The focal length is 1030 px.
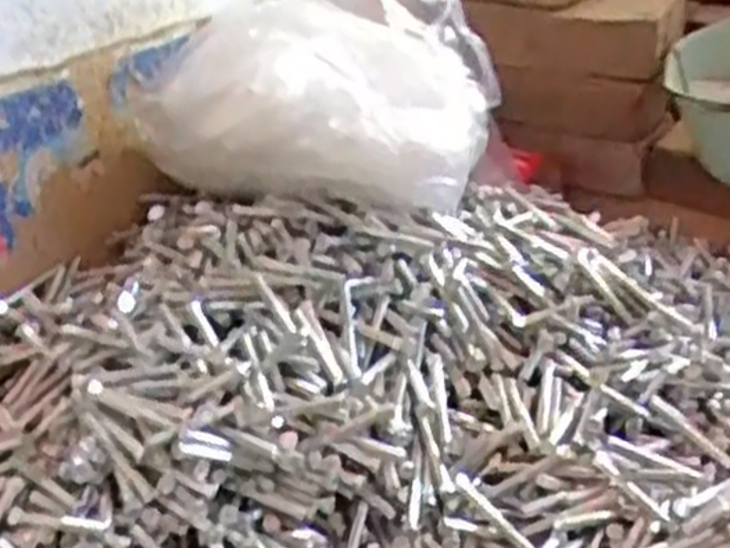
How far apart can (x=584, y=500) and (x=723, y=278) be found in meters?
0.251

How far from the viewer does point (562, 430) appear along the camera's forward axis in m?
0.585

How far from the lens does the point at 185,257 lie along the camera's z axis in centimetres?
63.2

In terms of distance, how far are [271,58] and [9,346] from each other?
23.7cm

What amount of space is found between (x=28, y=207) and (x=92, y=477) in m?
0.203

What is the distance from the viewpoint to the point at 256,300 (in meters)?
0.601

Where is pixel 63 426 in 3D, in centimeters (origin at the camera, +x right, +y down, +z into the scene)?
(-16.4, 8.3, 55.2)

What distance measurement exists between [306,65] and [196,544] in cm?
29.4

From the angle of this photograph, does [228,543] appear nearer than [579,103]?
Yes

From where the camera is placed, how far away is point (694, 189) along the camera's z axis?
0.866 metres

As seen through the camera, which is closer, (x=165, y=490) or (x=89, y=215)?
(x=165, y=490)

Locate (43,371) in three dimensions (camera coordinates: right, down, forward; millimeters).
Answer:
(-183, 55, 577)

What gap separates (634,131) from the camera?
0.865 meters

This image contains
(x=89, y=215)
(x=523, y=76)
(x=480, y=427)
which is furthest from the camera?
(x=523, y=76)

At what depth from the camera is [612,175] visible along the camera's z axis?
35.50 inches

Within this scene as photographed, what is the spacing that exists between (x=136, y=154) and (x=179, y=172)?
0.032 meters

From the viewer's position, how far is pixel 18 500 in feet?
1.700

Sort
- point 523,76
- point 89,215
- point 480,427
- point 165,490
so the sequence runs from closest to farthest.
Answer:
point 165,490 → point 480,427 → point 89,215 → point 523,76

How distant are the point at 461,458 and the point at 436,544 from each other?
0.056 metres

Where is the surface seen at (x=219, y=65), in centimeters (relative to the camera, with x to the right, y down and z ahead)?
(-9.2, -13.1, 64.2)

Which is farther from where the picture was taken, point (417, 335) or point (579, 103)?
point (579, 103)

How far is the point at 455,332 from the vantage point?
2.071ft

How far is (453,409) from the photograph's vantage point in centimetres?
61.1
